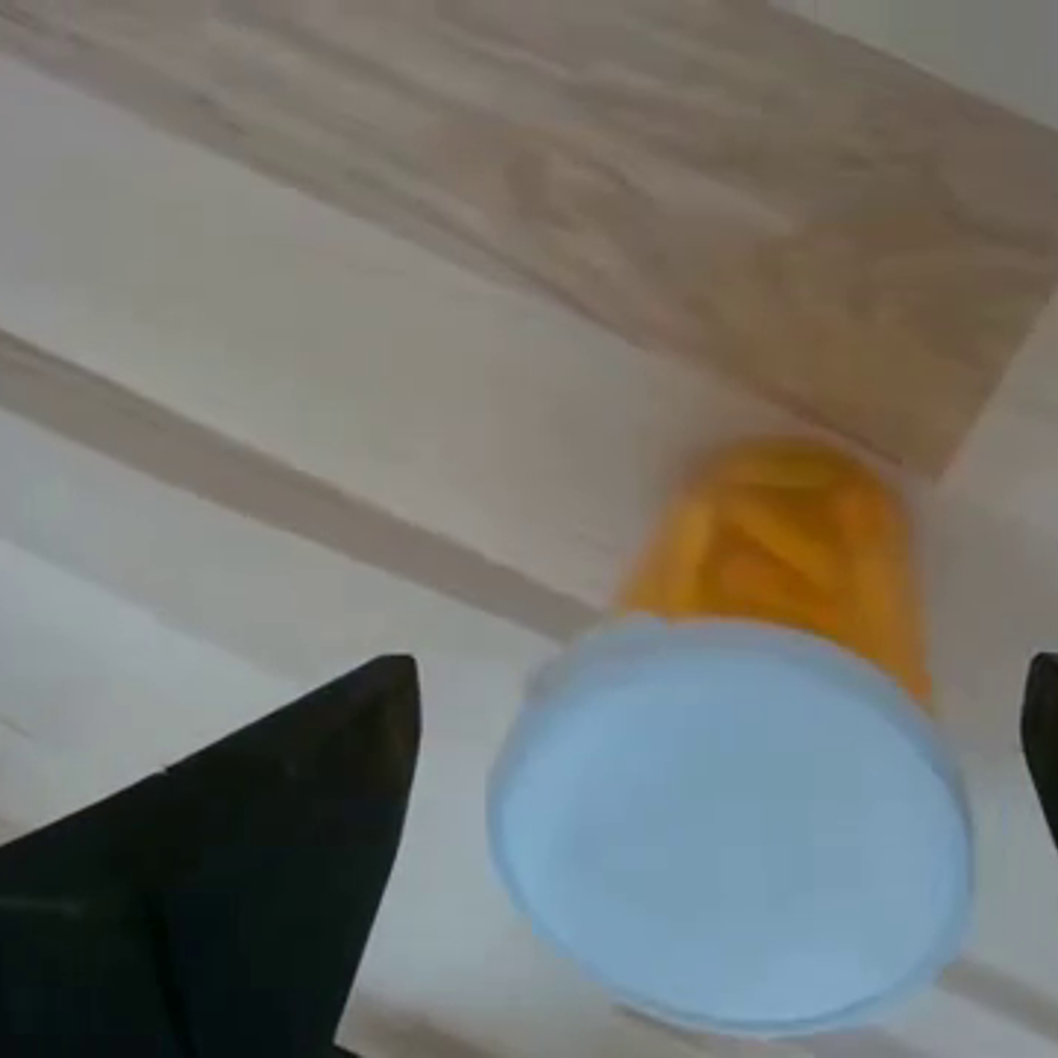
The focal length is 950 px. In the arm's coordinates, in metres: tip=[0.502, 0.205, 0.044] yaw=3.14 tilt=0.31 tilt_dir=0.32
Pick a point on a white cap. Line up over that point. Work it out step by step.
White cap: at (733, 833)
Where the gripper would land: (726, 697)
Gap right in the picture: about 0.005 m
Gap up in the picture: about 0.001 m
Picture right, in the arm's axes = (cos(yaw), sin(yaw)) = (cos(3.14), sin(3.14)) = (-1.000, 0.002)
Picture up, in the arm's axes = (-sin(yaw), cos(yaw)) = (-0.002, -1.000)
Move = gap right * picture right + gap up * picture up = 0.005 * (-1.000, 0.002) + 0.001 * (-0.002, -1.000) = (-0.005, -0.001) m
New position = tip + move = (0.502, 0.205) + (-0.005, -0.001) = (0.497, 0.204) m
Length of the move = sqrt((-0.005)^2 + (-0.001)^2) = 0.005 m
Lined up before the move (within 0.02 m)? 0.005 < 0.02, so yes
